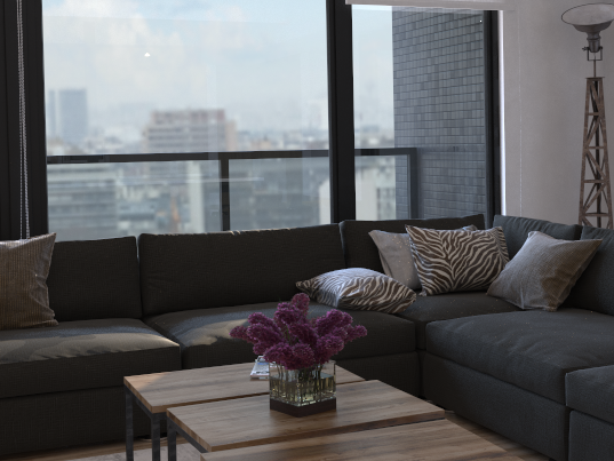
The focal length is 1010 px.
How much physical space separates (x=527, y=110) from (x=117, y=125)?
7.51ft

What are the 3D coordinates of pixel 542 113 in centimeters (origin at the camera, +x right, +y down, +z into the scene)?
(134, -66, 569)

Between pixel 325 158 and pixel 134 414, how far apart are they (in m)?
2.04

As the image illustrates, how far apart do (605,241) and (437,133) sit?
1.60 meters

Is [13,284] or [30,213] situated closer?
[13,284]

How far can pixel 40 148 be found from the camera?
478 cm

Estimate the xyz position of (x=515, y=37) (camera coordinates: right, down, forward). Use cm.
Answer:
(117, -108, 559)

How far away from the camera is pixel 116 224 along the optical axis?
4.96 metres

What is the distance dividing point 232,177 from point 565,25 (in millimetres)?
2145

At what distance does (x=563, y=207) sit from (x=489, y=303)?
1660mm

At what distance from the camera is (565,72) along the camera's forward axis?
18.8ft

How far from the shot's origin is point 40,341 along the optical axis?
374 cm

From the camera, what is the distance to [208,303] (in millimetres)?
4489

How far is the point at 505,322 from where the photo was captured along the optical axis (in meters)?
3.85

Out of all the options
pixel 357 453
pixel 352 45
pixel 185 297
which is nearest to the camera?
pixel 357 453

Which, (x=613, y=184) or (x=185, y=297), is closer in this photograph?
(x=185, y=297)

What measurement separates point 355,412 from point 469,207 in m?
3.09

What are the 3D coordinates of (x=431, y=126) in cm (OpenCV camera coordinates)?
(69, -57, 554)

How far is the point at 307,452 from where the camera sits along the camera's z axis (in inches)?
94.7

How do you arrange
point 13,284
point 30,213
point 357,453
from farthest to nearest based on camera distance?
point 30,213 → point 13,284 → point 357,453

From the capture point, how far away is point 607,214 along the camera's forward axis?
5.51 m

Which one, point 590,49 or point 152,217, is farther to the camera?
point 590,49

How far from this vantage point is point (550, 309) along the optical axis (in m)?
4.08
